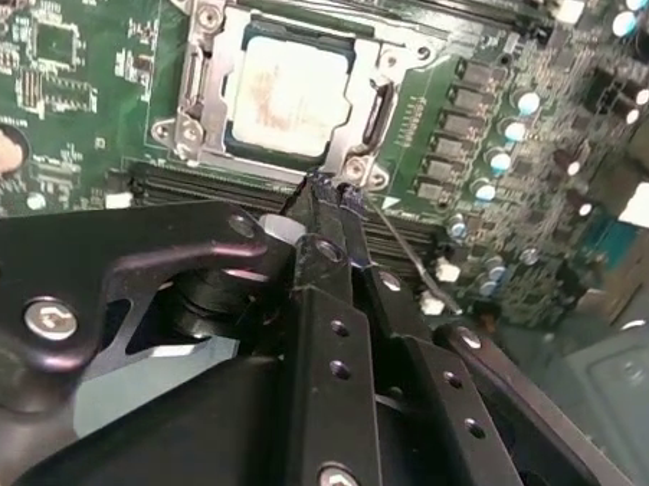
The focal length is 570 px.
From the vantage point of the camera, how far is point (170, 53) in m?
0.217

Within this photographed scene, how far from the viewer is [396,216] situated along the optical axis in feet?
0.855

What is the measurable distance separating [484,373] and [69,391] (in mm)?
75

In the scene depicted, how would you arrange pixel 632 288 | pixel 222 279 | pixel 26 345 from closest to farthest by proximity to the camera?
pixel 26 345
pixel 222 279
pixel 632 288

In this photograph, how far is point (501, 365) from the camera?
115 millimetres

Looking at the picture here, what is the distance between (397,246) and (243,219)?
0.163 meters

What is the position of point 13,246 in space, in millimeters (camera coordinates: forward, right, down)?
(74, -42, 0)

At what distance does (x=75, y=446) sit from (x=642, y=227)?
0.255 m

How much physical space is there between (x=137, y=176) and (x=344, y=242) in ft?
0.453

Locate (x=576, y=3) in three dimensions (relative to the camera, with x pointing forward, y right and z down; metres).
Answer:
(0.198, 0.085, -0.081)

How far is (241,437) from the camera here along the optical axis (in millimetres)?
71

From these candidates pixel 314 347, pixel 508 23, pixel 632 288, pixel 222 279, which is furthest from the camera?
pixel 632 288

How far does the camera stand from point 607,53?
226mm

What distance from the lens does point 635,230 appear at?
255 millimetres

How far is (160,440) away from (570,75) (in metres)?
0.220

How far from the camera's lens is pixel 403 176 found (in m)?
0.250

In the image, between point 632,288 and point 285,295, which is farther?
point 632,288

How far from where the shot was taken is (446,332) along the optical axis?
0.118 metres

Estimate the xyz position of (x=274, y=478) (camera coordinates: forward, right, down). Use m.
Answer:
(0.064, -0.006, 0.026)

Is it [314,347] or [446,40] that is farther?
[446,40]

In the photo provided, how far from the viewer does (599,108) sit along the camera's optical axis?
22.8 centimetres

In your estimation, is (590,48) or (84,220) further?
(590,48)

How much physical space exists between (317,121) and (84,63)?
0.310 ft
